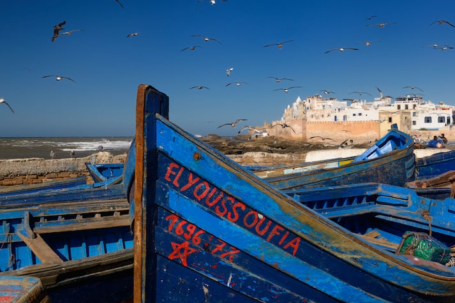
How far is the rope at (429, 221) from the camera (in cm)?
464.8
